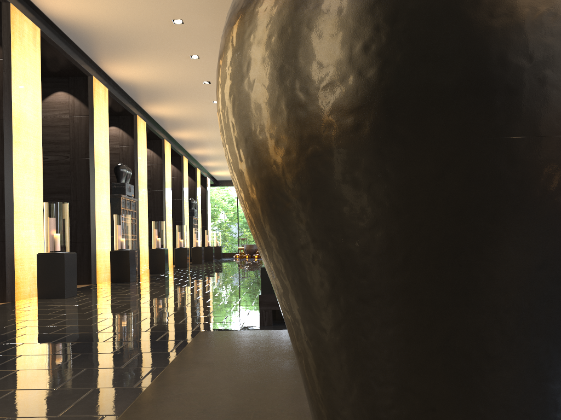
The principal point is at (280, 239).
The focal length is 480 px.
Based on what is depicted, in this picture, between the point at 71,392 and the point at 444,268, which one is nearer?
the point at 444,268

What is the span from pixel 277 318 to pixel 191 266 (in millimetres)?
12795

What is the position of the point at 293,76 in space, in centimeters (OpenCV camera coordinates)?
(1, -8, 24)

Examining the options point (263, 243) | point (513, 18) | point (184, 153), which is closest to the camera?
point (513, 18)

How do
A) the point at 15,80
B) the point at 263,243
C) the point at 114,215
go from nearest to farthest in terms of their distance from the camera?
the point at 263,243 < the point at 15,80 < the point at 114,215

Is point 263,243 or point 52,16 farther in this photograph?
point 52,16

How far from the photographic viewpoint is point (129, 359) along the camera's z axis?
10.2 feet

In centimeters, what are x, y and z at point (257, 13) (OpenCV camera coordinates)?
(-1, -12, 25)

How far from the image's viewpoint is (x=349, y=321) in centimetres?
26

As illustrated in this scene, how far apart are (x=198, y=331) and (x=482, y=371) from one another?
3.97 meters

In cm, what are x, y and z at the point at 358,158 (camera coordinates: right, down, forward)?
(4, -4, 23)

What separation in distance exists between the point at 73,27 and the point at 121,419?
894 centimetres

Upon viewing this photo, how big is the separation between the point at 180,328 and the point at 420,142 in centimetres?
420

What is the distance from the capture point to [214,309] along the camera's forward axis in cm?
543

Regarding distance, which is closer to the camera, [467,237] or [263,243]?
[467,237]

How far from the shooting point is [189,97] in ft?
39.2

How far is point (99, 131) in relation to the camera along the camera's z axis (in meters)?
9.99

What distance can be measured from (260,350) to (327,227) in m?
0.71

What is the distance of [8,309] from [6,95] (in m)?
3.02

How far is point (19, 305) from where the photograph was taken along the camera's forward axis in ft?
20.2

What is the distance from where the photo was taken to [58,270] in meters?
6.94

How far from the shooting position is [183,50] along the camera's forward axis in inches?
357

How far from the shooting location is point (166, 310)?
538cm
